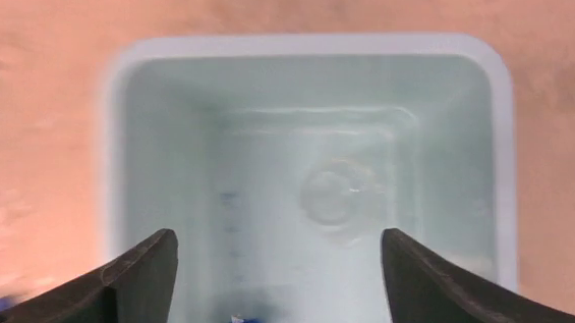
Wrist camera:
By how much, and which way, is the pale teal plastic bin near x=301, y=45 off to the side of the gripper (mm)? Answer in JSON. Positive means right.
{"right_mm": 11}
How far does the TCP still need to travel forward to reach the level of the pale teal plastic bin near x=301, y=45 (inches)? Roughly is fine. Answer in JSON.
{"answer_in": 5}
